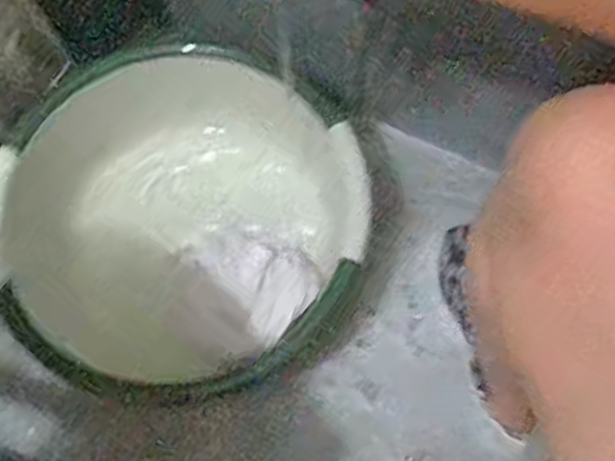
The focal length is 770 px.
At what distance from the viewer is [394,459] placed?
76.5 centimetres

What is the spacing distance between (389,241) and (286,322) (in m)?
0.15

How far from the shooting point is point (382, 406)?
0.79m

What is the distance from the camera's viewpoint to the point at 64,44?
0.79m

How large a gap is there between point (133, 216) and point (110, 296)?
0.310 feet

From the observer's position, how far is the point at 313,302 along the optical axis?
0.78m

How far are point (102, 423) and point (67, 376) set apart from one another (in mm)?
94

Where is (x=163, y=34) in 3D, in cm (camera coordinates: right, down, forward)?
(-15.4, -21.0, 82.3)

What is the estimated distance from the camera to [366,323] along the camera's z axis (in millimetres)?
815

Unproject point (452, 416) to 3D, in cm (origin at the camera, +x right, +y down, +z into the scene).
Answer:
(14.5, 18.7, 77.3)

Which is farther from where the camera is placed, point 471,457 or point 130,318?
point 130,318

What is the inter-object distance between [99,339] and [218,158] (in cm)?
24.4

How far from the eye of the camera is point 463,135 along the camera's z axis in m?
0.85

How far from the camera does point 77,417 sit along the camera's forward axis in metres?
0.80

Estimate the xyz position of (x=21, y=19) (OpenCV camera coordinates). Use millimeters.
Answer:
(-275, -203, 745)

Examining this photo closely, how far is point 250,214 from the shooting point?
0.88 meters

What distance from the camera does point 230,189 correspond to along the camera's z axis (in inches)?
35.28

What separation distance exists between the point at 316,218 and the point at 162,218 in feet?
0.56

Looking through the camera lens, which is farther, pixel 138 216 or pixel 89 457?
pixel 138 216

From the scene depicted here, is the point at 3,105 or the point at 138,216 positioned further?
the point at 138,216

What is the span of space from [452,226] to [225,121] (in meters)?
0.29
